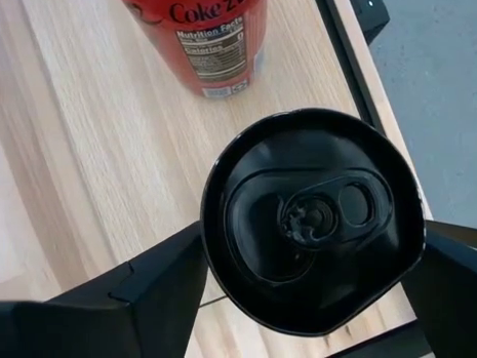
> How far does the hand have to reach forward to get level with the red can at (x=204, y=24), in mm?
It's 46 mm.
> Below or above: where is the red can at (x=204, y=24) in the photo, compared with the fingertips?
The red can at (x=204, y=24) appears above the fingertips in the photo.
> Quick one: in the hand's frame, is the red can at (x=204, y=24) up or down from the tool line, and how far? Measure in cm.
It's 6.5 cm up in the gripper's frame.
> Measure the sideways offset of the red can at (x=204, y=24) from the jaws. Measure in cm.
Probably 3.7 cm left.
